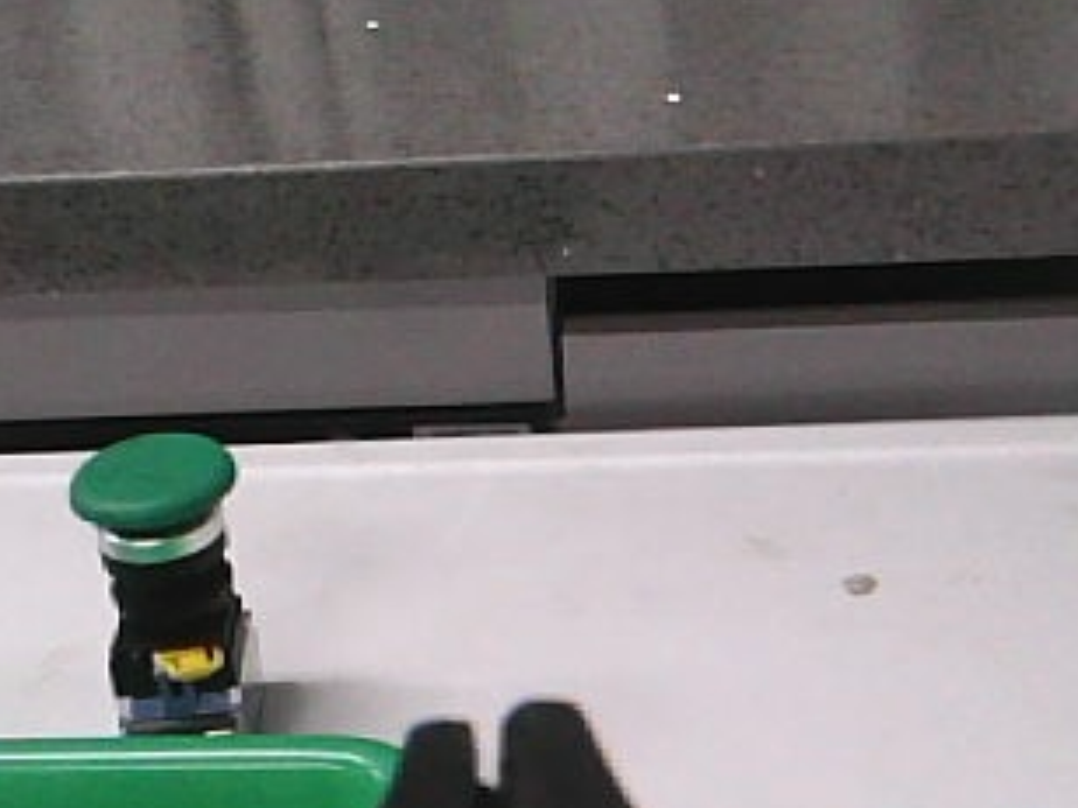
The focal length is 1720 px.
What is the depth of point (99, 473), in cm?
39.8
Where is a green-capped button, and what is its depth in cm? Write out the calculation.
Location: (162, 582)
Edge pixels: (150, 435), (171, 731)
Size in the image = sqrt((171 - 150)^2 + (731 - 435)^2) = 297 px
True size ≈ 6.9 cm
Depth = focal length * true size / size in the image = 1720 * 6.9 / 297 = 40.0 cm
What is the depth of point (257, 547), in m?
0.511
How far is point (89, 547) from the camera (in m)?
0.520
